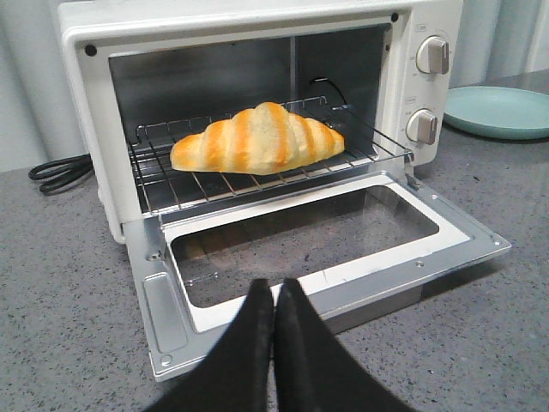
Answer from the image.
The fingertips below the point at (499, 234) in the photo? Yes
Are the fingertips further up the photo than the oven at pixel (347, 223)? No
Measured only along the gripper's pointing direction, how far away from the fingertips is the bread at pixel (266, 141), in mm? 240 mm
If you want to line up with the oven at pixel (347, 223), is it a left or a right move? Right
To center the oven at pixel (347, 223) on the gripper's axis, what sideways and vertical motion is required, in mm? 79 mm to the right, 113 mm down
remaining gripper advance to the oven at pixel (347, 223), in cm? 29.4 cm
